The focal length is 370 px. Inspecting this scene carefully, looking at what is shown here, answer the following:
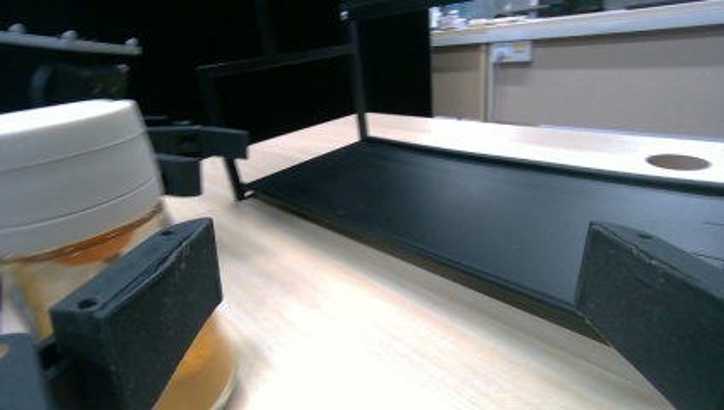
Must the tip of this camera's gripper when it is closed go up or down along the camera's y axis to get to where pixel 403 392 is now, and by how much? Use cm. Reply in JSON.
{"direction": "down", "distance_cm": 8.0}

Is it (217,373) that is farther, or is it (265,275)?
(265,275)

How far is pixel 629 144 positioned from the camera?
449 mm

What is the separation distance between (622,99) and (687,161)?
4.182ft

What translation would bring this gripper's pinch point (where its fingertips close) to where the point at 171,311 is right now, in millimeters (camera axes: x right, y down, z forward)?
(-45, 12, -43)

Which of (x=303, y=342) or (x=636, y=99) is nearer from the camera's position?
(x=303, y=342)

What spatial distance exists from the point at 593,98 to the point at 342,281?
1.60 meters

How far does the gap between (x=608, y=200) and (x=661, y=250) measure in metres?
0.26

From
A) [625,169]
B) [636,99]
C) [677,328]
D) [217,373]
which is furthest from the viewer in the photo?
[636,99]

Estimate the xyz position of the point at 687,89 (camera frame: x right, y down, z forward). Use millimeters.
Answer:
(1143, -410, 1289)

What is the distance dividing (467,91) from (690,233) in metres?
1.49

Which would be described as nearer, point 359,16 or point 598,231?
point 598,231

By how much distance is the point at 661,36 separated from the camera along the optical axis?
1274mm

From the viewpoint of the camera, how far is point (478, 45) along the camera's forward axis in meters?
1.51

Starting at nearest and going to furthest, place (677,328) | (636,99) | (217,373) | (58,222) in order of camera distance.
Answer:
1. (677,328)
2. (58,222)
3. (217,373)
4. (636,99)

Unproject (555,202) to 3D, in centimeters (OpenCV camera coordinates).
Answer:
(16.5, -0.4, 31.3)

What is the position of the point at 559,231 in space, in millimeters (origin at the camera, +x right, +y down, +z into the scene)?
(146, 18, 271)

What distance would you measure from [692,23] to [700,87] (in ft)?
0.72

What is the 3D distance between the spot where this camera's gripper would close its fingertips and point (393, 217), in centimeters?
21.0

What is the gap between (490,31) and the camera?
144.8 centimetres

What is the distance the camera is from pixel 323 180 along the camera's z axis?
421 millimetres

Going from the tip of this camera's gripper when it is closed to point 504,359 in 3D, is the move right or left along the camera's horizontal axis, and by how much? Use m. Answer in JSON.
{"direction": "right", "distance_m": 0.063}

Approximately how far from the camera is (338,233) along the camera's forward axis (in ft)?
1.08

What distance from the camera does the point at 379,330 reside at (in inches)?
8.46

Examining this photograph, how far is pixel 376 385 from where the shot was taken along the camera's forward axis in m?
0.18

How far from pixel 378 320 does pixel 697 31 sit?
1.62m

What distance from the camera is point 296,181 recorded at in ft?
1.38
